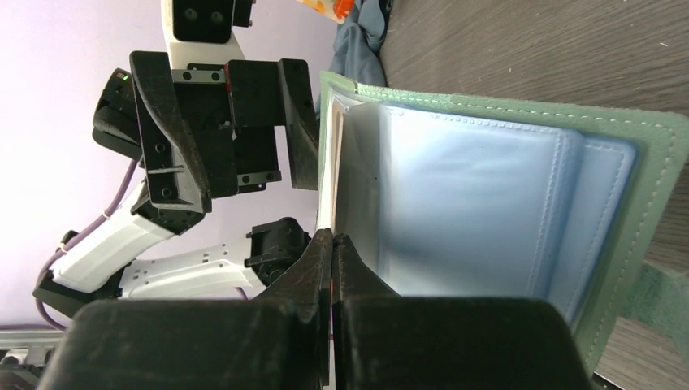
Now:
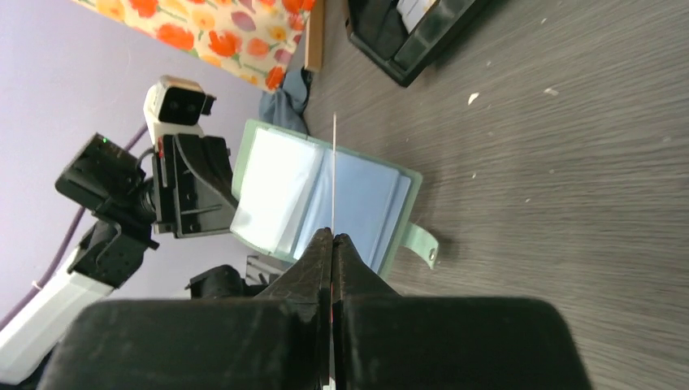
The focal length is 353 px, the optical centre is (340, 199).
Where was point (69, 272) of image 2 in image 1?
[132, 213]
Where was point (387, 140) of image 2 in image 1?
[477, 75]
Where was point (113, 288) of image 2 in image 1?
[174, 234]
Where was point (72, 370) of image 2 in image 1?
on the gripper
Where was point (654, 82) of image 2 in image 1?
out of view
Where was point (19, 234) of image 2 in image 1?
[111, 172]
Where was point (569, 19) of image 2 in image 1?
out of view
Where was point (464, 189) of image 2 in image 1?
hidden
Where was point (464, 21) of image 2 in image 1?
out of view
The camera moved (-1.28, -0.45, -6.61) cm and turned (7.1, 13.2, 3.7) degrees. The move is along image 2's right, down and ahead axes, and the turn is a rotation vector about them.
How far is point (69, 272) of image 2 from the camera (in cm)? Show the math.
In image 1: (132, 213)
Lens distortion: small
Without the rotation = (132, 213) rotated by (-7.1, -13.2, -3.7) degrees = (1, 284)
Shift in x = 1 - 69 = -68 px
Pixels from centre = 1 - 340 = -339 px
Depth = (focal length * move right - pixels from centre * move ahead) / shift = (353 * (-1.28) - (-339) * (-6.61)) / (-68) = (-451.84 - 2240.79) / (-68) = -2692.63 / (-68) = 39.6 cm
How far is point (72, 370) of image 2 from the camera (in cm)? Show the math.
In image 1: it moves with the camera, so can't triangulate
Estimated depth ≈ 3.0 cm
